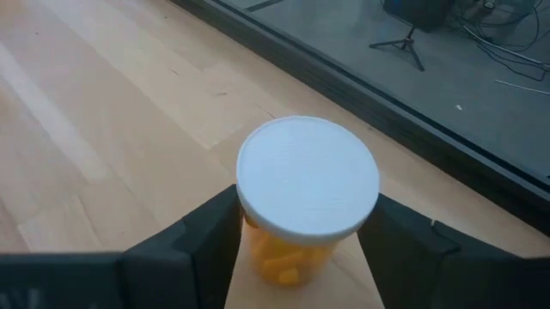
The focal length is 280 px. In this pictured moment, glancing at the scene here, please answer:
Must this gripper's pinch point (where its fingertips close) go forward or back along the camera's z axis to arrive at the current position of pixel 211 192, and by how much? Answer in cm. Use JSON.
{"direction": "forward", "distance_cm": 4.1}

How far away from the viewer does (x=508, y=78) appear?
6.345ft

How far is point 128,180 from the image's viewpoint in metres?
0.150

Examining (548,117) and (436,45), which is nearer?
(548,117)

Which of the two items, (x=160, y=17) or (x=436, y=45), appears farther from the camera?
(x=436, y=45)

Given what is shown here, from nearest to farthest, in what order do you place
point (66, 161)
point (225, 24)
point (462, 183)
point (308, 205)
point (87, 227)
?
point (308, 205) → point (87, 227) → point (66, 161) → point (462, 183) → point (225, 24)

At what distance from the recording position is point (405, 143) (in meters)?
0.190

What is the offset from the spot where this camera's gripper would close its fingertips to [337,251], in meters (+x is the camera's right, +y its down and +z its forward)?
(0.021, 0.030, 0.028)

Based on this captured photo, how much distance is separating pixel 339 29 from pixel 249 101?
218.5 centimetres

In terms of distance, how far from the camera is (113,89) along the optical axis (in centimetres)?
19.3

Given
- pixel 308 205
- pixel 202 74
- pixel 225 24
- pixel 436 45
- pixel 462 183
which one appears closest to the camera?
pixel 308 205

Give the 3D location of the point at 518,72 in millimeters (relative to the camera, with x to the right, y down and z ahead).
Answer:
(1748, -576, 1974)

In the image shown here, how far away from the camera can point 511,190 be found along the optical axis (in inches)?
6.61

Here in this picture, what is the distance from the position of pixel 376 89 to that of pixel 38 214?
21.5cm

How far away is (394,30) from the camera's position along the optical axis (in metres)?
2.217

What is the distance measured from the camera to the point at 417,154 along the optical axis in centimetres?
18.6

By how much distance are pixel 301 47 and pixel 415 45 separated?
2.272 m

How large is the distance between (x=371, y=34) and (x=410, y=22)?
1.103 feet

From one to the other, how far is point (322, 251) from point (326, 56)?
0.171 meters

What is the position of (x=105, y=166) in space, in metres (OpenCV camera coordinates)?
(-0.093, 0.008, 0.153)

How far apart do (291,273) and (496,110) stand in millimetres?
2105

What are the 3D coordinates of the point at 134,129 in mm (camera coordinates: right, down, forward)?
(-87, -15, 173)

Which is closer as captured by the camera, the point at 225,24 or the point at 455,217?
the point at 455,217

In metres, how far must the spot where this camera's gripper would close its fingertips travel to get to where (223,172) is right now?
0.064

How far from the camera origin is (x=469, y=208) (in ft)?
0.533

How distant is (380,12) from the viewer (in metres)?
2.394

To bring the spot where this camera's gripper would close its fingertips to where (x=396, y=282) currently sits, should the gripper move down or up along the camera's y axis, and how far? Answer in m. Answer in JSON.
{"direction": "down", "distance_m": 0.017}
